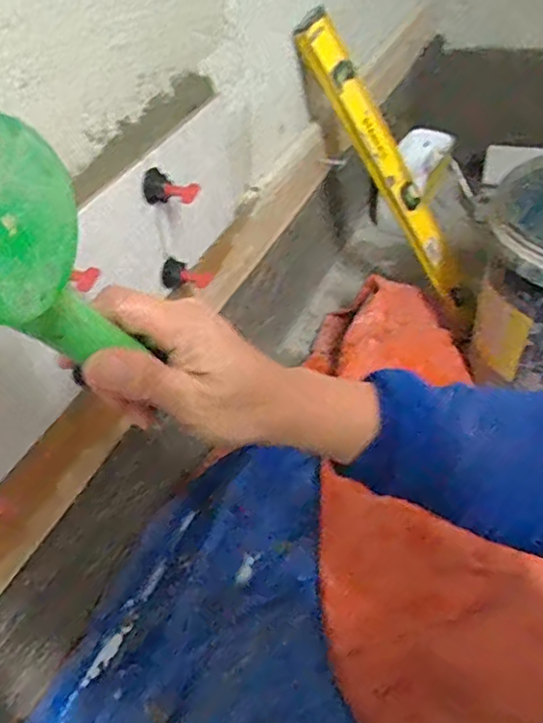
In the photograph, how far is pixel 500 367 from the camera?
952 mm

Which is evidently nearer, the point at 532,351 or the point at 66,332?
the point at 66,332

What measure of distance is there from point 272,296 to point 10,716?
67.9cm

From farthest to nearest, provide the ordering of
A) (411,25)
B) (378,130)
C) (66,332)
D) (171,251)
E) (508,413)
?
(411,25) > (378,130) > (171,251) > (508,413) > (66,332)

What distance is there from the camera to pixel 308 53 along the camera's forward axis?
813mm

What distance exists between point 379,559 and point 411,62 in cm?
106.2

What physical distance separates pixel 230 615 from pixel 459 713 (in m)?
0.284

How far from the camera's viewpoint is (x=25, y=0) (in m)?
0.390

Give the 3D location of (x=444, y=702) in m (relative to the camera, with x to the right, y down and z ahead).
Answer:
(0.193, 0.387, 0.674)

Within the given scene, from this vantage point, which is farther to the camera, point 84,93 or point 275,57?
point 275,57

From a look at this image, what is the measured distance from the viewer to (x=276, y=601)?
30.26 inches

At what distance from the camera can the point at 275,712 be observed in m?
0.685

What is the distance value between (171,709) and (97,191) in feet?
1.929

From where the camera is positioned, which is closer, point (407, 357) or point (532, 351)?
point (532, 351)

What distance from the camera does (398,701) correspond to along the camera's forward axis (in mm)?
681

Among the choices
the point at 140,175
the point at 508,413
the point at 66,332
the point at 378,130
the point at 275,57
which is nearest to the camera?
the point at 66,332

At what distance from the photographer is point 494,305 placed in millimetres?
918

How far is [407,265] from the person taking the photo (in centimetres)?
133.8

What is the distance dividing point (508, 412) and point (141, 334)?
0.224 meters

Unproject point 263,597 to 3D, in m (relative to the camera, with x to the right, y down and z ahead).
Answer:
(-0.013, 0.314, 0.773)

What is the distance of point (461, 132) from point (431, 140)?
0.197m

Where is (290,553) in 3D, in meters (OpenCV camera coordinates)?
(0.024, 0.270, 0.821)

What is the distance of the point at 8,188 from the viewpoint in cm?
16.1
